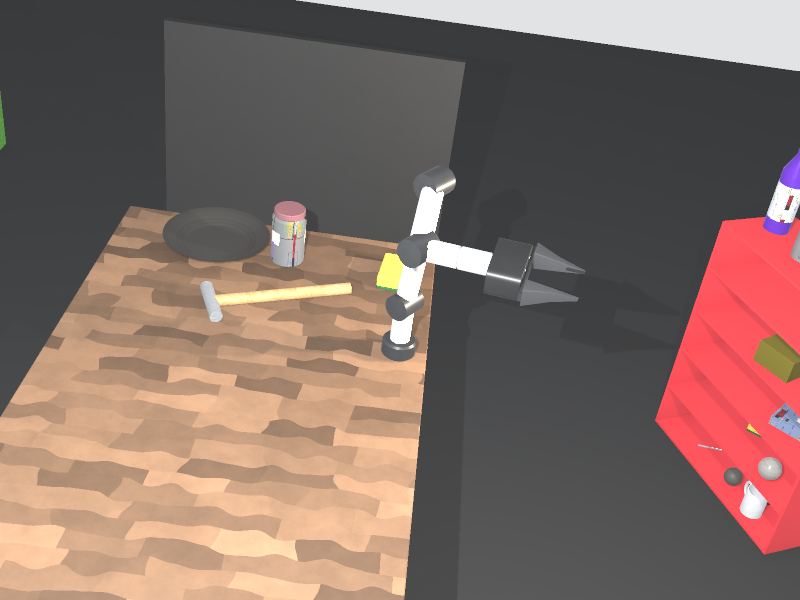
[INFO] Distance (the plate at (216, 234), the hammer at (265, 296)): 0.3 metres.
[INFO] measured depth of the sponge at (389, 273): 2.2 metres.
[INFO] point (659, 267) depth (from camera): 4.3 metres.
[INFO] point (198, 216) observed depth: 2.3 metres.
